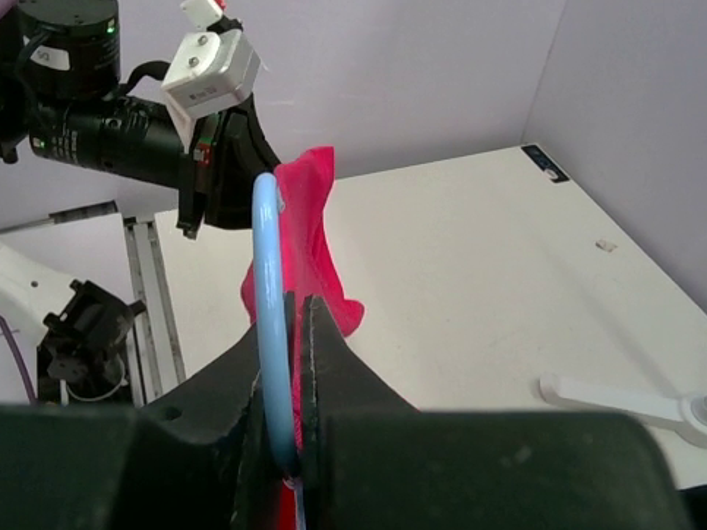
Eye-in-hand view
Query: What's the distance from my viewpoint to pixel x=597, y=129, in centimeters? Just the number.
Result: 93.8
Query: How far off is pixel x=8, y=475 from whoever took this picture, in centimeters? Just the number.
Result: 3.0
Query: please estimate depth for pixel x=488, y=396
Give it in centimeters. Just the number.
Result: 70.5
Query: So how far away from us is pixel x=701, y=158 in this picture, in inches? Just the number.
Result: 31.0
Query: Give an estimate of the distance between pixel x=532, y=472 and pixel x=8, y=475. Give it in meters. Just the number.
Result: 0.028
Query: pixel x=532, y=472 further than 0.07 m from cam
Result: nope
